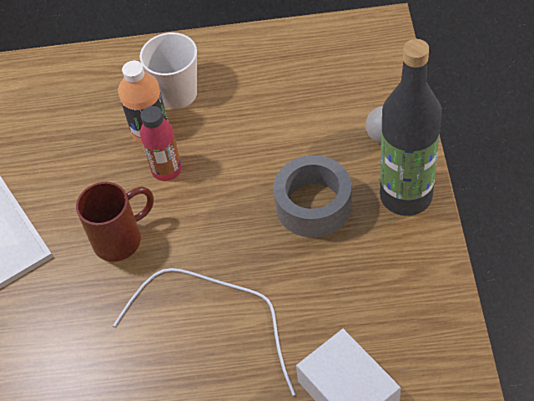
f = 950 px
I'd like the distance from the camera to the bottle located at (138,95). I need it in m. Return JSON. Answer: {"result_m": 1.38}
Along the viewing direction, how far away is pixel (171,159)? I need it in m. Return JSON. Answer: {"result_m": 1.39}
What depth would a depth sensor at the camera report for pixel (480,38)? I need it in m. Return JSON. Answer: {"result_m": 2.37}
Along the viewing direction, how far away is pixel (469,31)? I need it in m. Return JSON. Answer: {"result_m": 2.39}
Range to pixel (202,60)? I need it in m. Return JSON. Answer: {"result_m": 1.55}
Distance between pixel (192,34) and pixel (202,60) please
I need it in m. Return JSON. Answer: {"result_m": 0.06}
Quick one: pixel (25,234) nearer the lens than pixel (463,188)? Return JSON. Answer: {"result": true}
